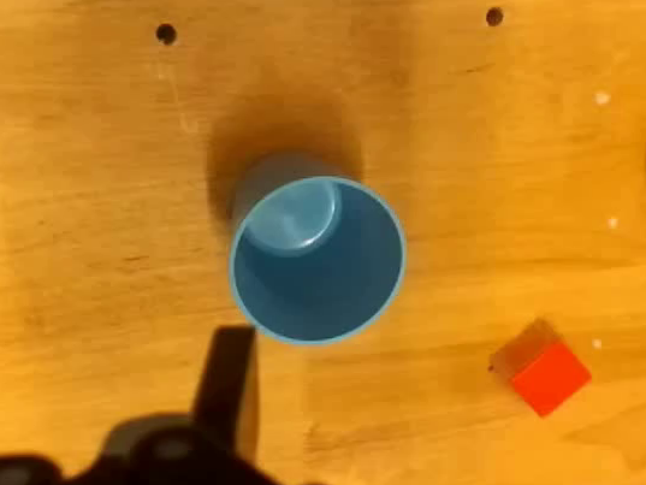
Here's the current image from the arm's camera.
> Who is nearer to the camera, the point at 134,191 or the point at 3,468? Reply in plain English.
That would be the point at 3,468.
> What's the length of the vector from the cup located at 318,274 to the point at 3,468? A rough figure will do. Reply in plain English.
Best guess: 36 cm.
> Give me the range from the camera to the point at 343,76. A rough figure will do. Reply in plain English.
About 45 cm.
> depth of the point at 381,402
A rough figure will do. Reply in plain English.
About 52 cm from the camera.
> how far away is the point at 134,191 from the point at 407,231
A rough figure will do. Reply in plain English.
approx 15 cm
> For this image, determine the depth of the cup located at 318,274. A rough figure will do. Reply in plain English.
Somewhere near 46 cm.
